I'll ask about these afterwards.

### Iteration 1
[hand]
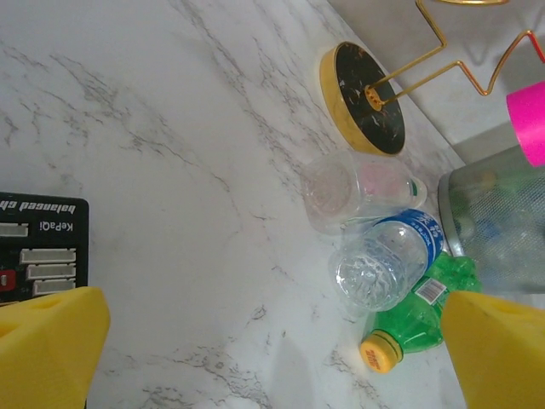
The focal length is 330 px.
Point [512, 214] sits 0.436 m from the camera.

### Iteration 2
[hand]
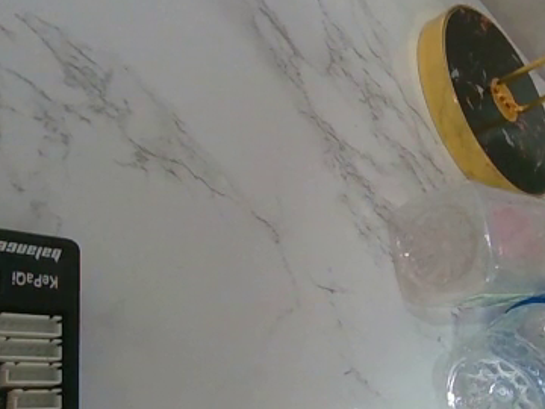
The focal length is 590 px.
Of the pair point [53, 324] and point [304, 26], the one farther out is point [304, 26].
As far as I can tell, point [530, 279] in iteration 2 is 0.303 m from the camera.

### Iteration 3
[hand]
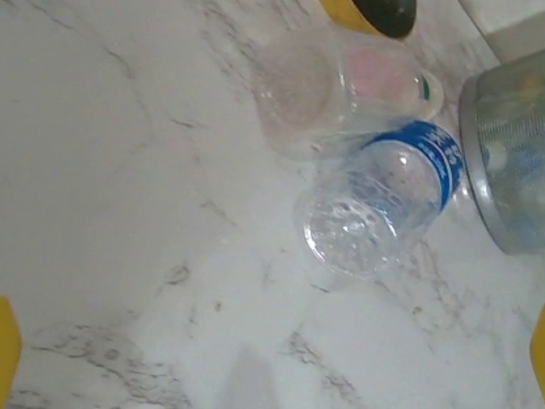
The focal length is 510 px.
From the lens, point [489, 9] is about 0.628 m away.

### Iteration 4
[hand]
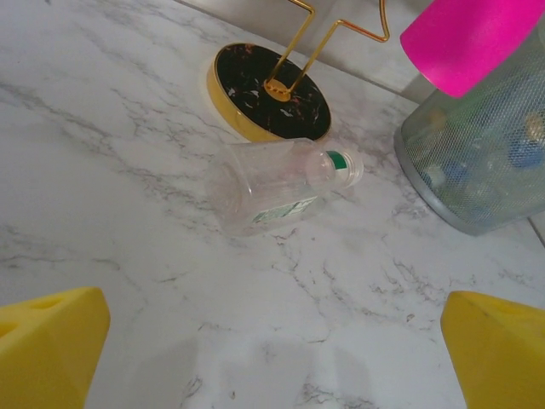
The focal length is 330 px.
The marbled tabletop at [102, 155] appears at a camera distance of 0.258 m.
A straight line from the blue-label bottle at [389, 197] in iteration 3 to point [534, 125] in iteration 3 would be 0.281 m long.

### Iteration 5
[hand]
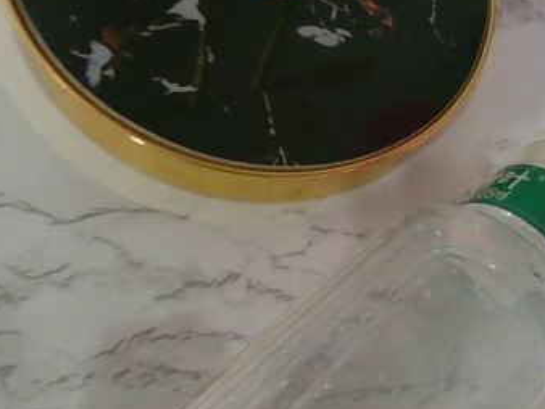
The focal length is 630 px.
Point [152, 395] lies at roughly 0.166 m from the camera.
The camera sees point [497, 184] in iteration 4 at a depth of 0.396 m.
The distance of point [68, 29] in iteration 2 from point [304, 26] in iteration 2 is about 0.145 m.
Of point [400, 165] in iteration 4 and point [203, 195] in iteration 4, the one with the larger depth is point [400, 165] in iteration 4.
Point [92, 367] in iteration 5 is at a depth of 0.165 m.
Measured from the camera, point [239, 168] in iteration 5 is 0.171 m away.
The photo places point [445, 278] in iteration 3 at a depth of 0.437 m.
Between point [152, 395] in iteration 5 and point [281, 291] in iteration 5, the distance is 0.046 m.
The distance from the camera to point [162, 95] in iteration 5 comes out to 0.174 m.
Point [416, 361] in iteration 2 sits 0.301 m from the camera.
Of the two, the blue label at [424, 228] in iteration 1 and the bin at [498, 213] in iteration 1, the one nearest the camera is the blue label.
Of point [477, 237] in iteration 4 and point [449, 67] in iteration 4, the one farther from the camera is point [477, 237] in iteration 4.
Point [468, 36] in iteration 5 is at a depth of 0.200 m.
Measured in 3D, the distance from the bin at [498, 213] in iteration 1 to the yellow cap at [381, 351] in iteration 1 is 0.298 m.
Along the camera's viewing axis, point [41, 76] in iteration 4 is 0.266 m out.
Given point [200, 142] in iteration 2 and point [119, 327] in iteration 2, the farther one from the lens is point [200, 142] in iteration 2.
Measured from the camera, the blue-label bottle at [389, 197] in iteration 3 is 0.271 m away.
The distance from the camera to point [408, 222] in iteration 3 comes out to 0.270 m.
